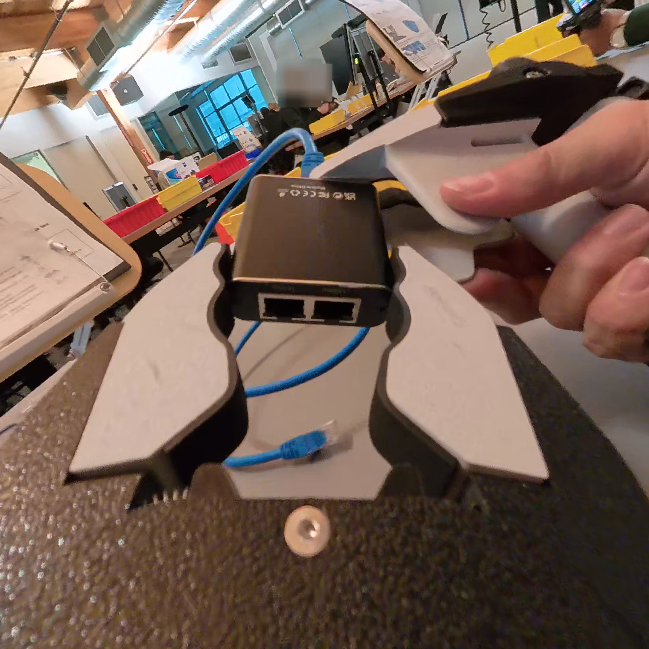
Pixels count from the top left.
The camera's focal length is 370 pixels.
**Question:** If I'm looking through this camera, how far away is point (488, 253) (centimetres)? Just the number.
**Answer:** 16.5

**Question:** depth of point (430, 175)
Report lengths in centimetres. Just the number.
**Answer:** 12.8

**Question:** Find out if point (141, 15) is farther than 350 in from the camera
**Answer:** no

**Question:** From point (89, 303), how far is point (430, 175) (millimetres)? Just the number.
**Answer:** 431

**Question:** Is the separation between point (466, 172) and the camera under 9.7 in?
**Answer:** yes

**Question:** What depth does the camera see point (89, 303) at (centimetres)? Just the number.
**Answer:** 42.0

